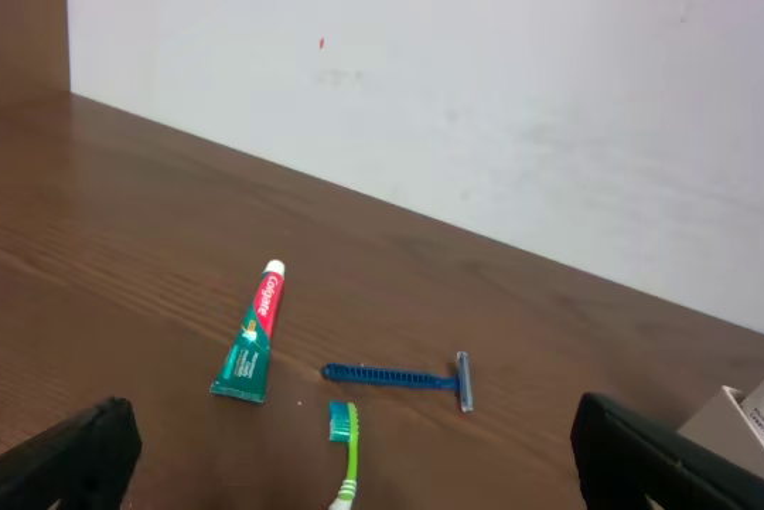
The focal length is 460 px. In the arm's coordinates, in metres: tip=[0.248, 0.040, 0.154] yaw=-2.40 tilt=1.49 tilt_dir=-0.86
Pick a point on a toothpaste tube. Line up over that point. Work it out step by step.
Toothpaste tube: pixel (238, 383)
Where the gripper would land: below the picture
Offset right in the picture ≈ -0.025 m
Offset up in the picture ≈ 0.146 m
Picture right, in the arm's axes = (cos(yaw), sin(yaw)) = (cos(-2.40), sin(-2.40)) = (-0.737, -0.675)
Picture up, in the arm's axes = (-sin(yaw), cos(yaw)) = (0.675, -0.737)
Move = offset right * picture right + offset up * picture up = -0.025 * (-0.737, -0.675) + 0.146 * (0.675, -0.737) = (0.117, -0.091) m
Target = tip + move = (0.248, 0.040) + (0.117, -0.091) = (0.365, -0.051) m
Length of the move = sqrt(0.117^2 + (-0.091)^2) = 0.148 m
Lined up to begin with (within 0.02 m)? 0.148 >= 0.02, so no
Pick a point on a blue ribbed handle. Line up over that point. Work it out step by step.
Blue ribbed handle: pixel (374, 376)
Where the gripper would land: below the picture
Offset right in the picture ≈ 0.069 m
Offset up in the picture ≈ 0.179 m
Picture right, in the arm's axes = (cos(yaw), sin(yaw)) = (cos(-2.40), sin(-2.40)) = (-0.737, -0.675)
Picture up, in the arm's axes = (-sin(yaw), cos(yaw)) = (0.675, -0.737)
Move = offset right * picture right + offset up * picture up = 0.069 * (-0.737, -0.675) + 0.179 * (0.675, -0.737) = (0.070, -0.178) m
Target = tip + move = (0.248, 0.040) + (0.070, -0.178) = (0.318, -0.138) m
Length of the move = sqrt(0.070^2 + (-0.178)^2) = 0.191 m
Lined up to begin with (within 0.02 m)? 0.191 >= 0.02, so no
